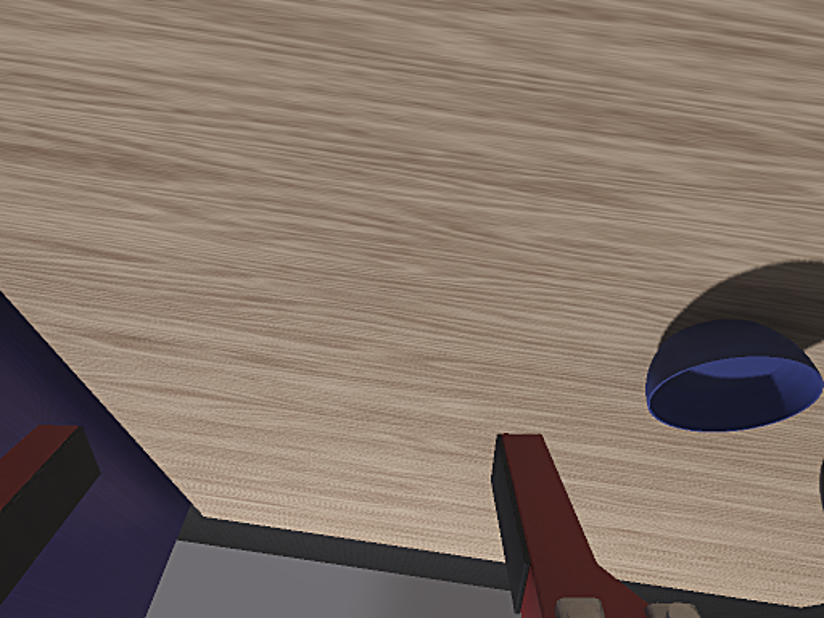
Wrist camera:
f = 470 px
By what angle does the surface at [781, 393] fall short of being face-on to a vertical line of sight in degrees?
76
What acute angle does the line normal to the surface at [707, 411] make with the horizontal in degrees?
14
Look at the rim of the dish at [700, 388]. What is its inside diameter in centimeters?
6.7
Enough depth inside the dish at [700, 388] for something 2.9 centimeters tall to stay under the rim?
Nope.
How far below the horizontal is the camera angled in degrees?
39
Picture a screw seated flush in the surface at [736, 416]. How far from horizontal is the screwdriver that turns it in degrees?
8
